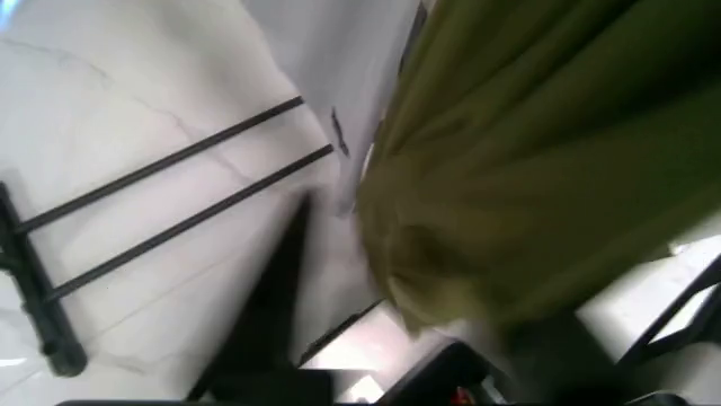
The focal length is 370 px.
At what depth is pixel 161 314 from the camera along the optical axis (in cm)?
65.8

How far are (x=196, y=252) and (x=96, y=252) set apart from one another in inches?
6.98

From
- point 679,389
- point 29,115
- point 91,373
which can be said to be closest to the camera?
point 679,389

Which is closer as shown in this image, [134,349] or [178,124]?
[134,349]

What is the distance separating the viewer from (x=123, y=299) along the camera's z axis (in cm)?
65.5

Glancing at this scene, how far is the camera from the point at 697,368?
0.251 meters

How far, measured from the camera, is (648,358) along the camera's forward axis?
278 millimetres

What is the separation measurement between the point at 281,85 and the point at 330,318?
552mm

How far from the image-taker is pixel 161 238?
0.703 metres

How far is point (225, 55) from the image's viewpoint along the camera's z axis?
0.886 m

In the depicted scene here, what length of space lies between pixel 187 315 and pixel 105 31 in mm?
697

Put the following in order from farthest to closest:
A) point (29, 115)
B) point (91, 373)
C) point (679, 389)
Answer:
point (29, 115), point (91, 373), point (679, 389)

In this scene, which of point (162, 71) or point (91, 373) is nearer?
point (91, 373)

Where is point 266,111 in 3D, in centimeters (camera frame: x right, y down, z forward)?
(-21.1, -21.7, 84.6)

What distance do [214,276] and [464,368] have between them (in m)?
0.476

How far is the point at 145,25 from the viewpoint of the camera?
0.877m

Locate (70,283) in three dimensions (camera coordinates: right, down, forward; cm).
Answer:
(-51.2, 14.0, 64.7)

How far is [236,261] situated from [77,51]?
0.616 metres

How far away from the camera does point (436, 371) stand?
0.454 meters

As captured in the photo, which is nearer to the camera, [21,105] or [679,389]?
[679,389]

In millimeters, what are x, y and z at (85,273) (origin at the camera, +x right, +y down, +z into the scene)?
(-493, 124, 657)

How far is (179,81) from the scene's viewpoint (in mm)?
838

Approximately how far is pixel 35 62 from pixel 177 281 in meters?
0.595
